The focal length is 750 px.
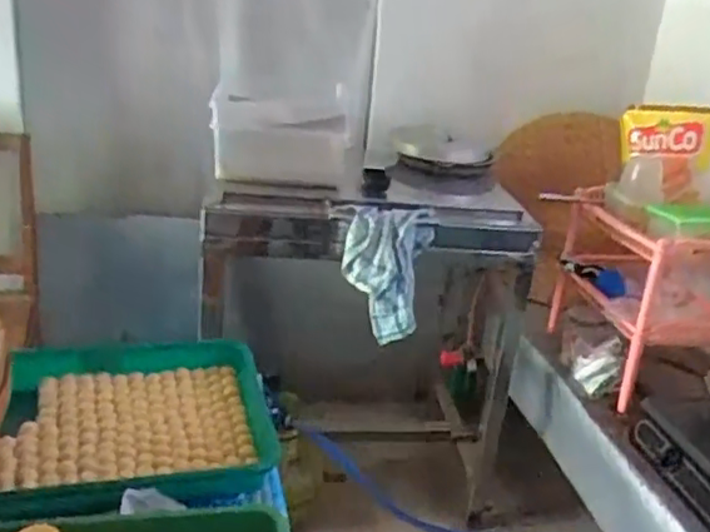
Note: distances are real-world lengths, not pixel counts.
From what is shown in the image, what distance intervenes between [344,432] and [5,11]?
4.079ft

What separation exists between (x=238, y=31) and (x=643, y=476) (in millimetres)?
1490

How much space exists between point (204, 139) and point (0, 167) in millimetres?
759

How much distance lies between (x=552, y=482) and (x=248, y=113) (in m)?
1.145

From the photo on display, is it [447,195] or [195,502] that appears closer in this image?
[195,502]

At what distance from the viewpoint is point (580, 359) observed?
1.596 meters

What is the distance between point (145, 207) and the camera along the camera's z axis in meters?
2.748

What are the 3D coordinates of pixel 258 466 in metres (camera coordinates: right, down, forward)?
(-0.099, 0.206, 0.777)

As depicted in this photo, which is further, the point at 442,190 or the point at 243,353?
the point at 442,190

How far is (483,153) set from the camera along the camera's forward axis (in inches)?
71.91

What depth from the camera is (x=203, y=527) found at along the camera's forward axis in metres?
0.665

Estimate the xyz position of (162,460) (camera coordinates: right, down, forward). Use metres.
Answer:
(-0.197, 0.199, 0.779)

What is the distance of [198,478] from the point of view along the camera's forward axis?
2.453ft

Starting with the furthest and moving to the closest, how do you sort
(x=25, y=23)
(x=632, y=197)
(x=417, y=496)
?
(x=25, y=23) → (x=417, y=496) → (x=632, y=197)

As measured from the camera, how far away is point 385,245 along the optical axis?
1405 mm

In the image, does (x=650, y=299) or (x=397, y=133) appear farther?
(x=397, y=133)

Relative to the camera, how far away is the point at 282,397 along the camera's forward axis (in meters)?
1.761

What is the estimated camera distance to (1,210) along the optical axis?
1819 mm

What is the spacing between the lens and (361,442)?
1879mm

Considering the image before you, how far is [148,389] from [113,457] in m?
0.137

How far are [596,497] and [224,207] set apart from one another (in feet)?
3.051

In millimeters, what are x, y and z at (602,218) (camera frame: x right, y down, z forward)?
(540, -104, 1612)

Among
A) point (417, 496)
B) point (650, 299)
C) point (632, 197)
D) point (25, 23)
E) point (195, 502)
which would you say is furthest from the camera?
point (25, 23)
